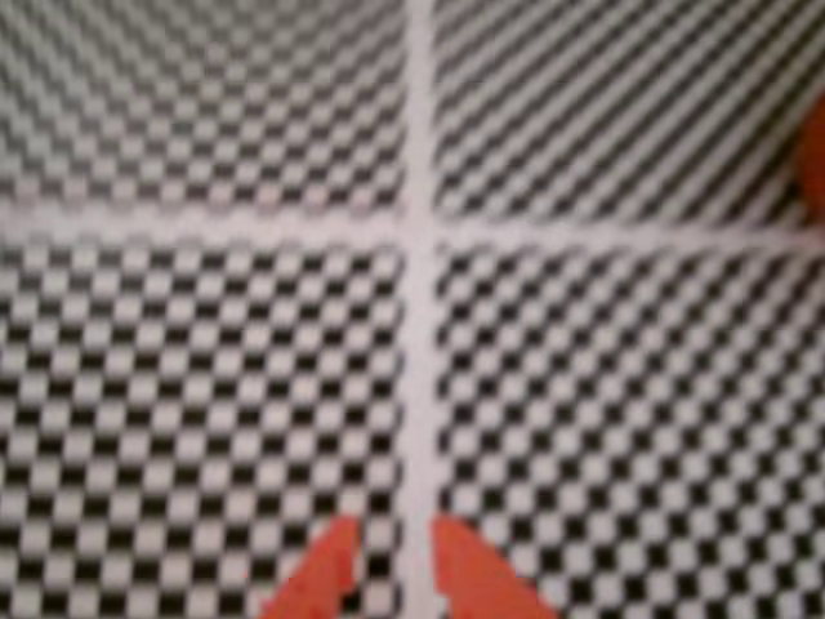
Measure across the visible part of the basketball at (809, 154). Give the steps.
Actual size ~ 3.2 cm
Endpoints: (809, 111), (809, 219)
Size in pixels = 219 - 111 = 108 px
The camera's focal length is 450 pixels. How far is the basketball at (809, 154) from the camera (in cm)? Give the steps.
Depth = focal length * actual size / size in pixels = 450 * 3.2 / 108 = 13.3 cm
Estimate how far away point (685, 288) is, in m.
0.127
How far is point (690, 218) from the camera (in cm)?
13.3
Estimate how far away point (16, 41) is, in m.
0.131
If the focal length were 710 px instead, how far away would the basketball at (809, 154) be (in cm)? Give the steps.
Depth = focal length * actual size / size in pixels = 710 * 3.2 / 108 = 21.0 cm
